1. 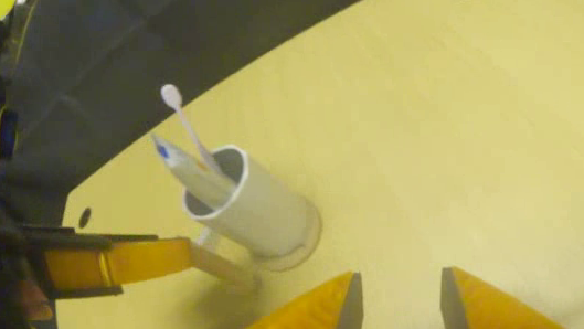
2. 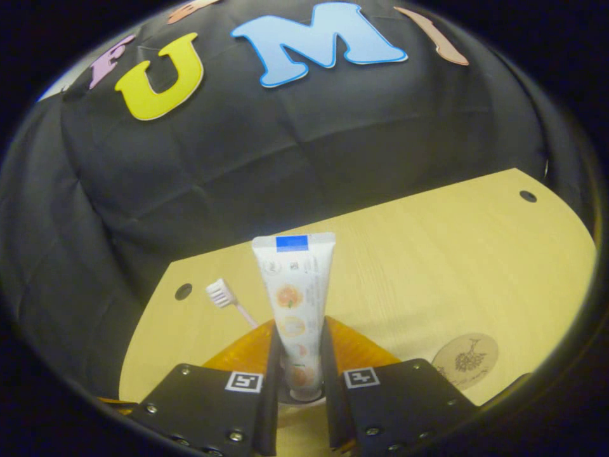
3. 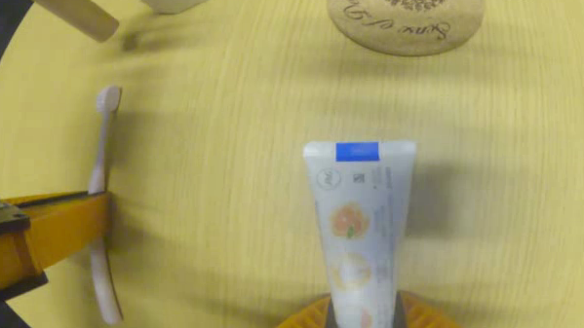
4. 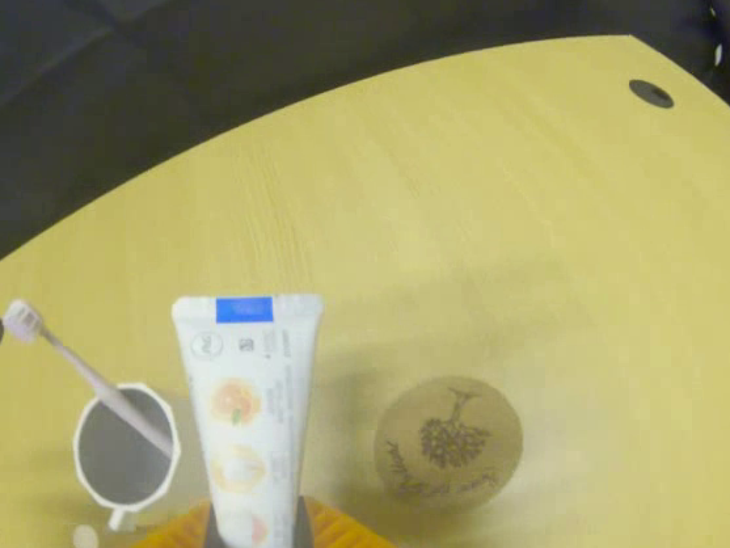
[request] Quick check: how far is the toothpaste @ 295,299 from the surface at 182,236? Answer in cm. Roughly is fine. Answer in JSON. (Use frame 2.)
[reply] {"answer_cm": 58}
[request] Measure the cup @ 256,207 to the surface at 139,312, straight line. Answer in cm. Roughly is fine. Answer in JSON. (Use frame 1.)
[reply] {"answer_cm": 31}
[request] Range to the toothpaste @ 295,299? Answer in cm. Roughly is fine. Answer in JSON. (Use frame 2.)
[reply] {"answer_cm": 10}
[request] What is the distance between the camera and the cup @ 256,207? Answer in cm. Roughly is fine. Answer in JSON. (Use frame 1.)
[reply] {"answer_cm": 28}
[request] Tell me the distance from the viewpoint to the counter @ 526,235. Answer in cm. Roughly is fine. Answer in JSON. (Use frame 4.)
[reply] {"answer_cm": 32}
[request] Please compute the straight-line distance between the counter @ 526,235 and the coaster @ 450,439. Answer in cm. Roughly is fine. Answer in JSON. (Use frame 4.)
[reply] {"answer_cm": 18}
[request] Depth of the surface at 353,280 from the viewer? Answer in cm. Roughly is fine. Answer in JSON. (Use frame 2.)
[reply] {"answer_cm": 28}
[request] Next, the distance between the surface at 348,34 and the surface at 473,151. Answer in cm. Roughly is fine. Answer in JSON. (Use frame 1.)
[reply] {"answer_cm": 33}
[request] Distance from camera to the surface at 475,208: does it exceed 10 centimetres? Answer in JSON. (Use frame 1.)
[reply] {"answer": true}
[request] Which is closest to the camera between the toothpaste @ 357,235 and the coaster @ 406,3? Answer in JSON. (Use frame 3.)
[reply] {"answer": "toothpaste"}
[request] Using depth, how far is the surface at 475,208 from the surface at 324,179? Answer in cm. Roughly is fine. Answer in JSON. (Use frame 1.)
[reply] {"answer_cm": 16}
